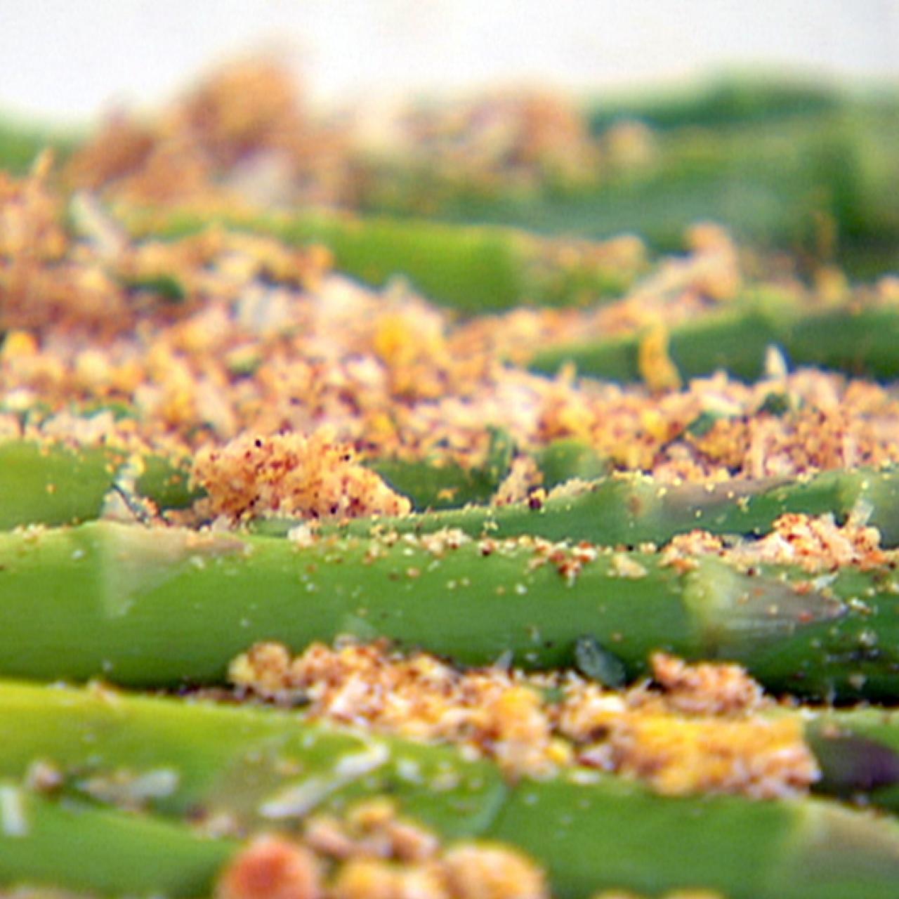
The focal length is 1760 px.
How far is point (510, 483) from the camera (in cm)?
14.4
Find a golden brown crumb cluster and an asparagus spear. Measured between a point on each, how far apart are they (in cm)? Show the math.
Golden brown crumb cluster: at (562, 729), depth ≈ 11.8 cm
Asparagus spear: at (434, 257), depth ≈ 20.5 cm
Offset in the image plane ≈ 4.2 cm
Depth offset = 20.5 − 11.8 = 8.7 cm
Straight-line distance = √(offset in the image plane² + depth offset²) = √(4.2² + 8.7²) = 9.7 cm
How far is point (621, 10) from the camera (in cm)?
22.8
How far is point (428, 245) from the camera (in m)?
0.206
